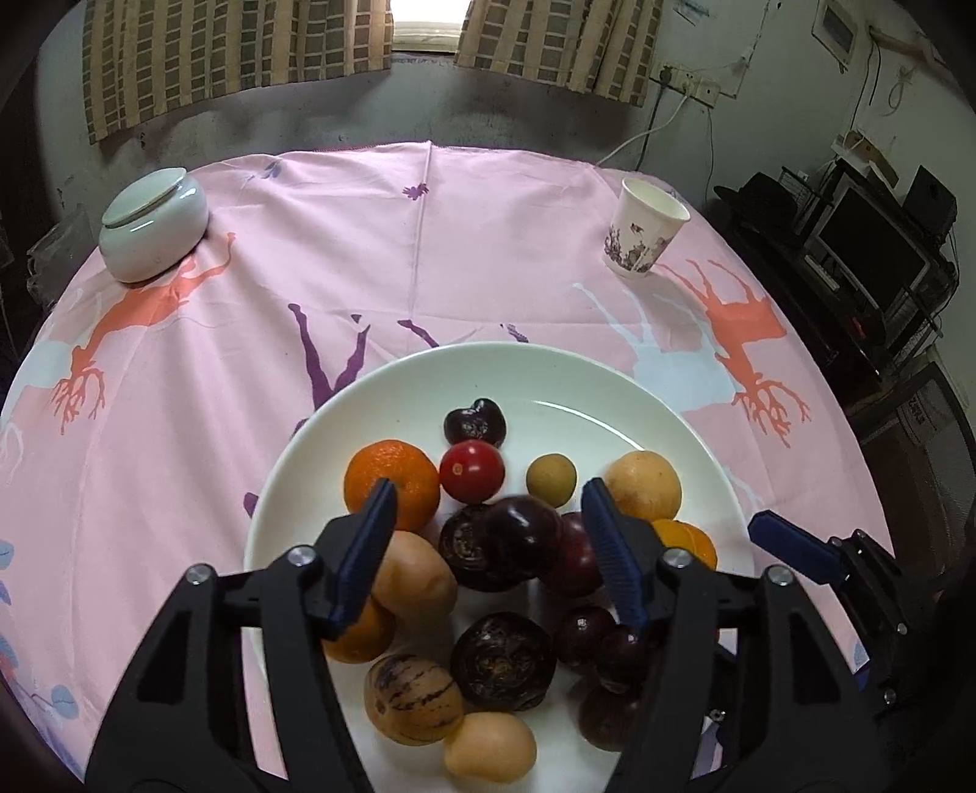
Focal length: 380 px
Question: one word, left or right: which side of the red tomato seen at (473, 469) is the paper cup on in the picture? Format: JSON
Answer: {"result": "right"}

Question: Seen from the camera, does the paper cup appear closer or farther than the dark plum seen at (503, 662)? Format: JSON
Answer: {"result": "farther"}

Question: Quick one: is the dark plum closer to the lens than the white oval plate seen at (567, 403), or farther? Format: JSON
Answer: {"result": "closer"}

Question: Would a finger opening of 6 cm be wide enough for the red tomato seen at (473, 469)? Format: JSON
Answer: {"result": true}

Question: The paper cup is fixed. To meet it, should the red tomato seen at (473, 469) go farther from the camera or closer to the camera? Reply with one of those two words. Format: JSON
Answer: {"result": "farther"}

Question: Say whether the white oval plate seen at (567, 403) appears up or down from the dark plum in the image. Format: JSON
Answer: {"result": "up"}

